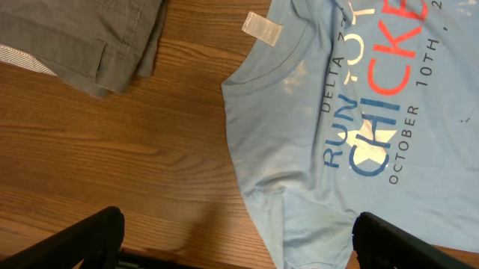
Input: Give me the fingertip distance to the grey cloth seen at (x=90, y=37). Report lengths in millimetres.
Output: 278mm
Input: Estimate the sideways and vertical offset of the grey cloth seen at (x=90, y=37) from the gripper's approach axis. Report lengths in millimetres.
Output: left: 166mm and up: 52mm
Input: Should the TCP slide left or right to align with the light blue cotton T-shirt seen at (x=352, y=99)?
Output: right
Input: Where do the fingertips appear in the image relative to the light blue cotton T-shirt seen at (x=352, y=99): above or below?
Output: below
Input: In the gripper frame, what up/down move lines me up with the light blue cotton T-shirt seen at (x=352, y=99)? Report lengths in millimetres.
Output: down: 31mm
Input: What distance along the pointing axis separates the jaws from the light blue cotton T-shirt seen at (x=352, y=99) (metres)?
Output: 0.251m
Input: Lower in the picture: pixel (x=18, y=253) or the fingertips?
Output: pixel (x=18, y=253)
